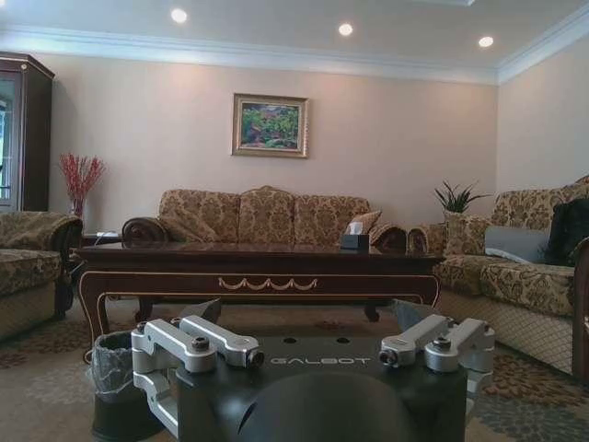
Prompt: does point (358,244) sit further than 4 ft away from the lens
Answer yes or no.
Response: Yes

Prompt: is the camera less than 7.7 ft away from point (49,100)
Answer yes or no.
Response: No

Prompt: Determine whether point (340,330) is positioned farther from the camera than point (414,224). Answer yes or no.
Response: No

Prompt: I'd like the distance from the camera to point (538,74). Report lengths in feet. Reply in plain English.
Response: Maybe 12 ft.

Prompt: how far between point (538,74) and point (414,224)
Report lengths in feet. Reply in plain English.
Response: About 6 ft apart.

